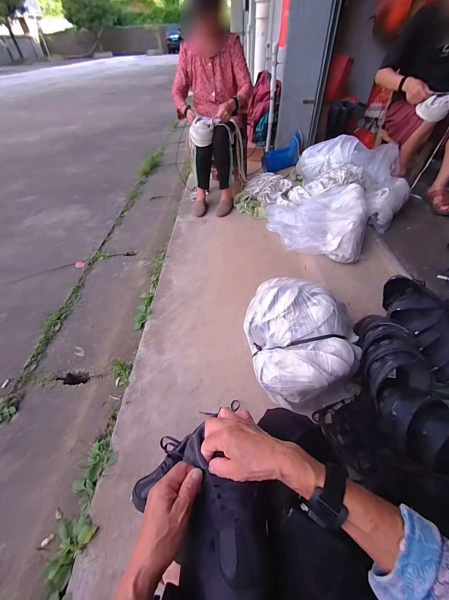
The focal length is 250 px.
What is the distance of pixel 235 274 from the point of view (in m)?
1.233

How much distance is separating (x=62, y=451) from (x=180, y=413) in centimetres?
37.5

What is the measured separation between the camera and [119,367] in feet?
2.897

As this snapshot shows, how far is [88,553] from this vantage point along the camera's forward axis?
1.890 ft

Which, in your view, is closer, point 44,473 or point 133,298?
point 44,473

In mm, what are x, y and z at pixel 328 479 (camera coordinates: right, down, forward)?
(117, 202, 278)

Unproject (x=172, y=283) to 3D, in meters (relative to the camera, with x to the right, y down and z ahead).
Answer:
(-0.246, -0.078, 1.181)

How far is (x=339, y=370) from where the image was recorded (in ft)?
2.038

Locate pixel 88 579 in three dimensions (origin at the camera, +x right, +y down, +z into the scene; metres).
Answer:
(-0.303, 0.619, 0.549)

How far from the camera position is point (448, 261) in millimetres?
1033

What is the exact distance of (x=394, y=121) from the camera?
1.447 metres

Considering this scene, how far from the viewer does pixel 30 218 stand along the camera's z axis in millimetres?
1782

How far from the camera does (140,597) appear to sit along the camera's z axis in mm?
248

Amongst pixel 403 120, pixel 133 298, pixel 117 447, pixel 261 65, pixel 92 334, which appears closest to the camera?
pixel 117 447

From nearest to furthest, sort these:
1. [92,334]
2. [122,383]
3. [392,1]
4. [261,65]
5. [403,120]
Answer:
[122,383] → [92,334] → [403,120] → [392,1] → [261,65]

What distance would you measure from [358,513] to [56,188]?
275.1 centimetres

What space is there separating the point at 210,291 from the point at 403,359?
2.507ft

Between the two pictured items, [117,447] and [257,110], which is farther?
[257,110]

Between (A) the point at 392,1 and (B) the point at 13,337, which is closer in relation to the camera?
(B) the point at 13,337

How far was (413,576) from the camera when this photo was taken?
8.62 inches

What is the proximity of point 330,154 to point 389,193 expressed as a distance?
0.446 metres

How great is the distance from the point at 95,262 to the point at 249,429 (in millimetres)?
1371

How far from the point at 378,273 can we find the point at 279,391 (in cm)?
74.6
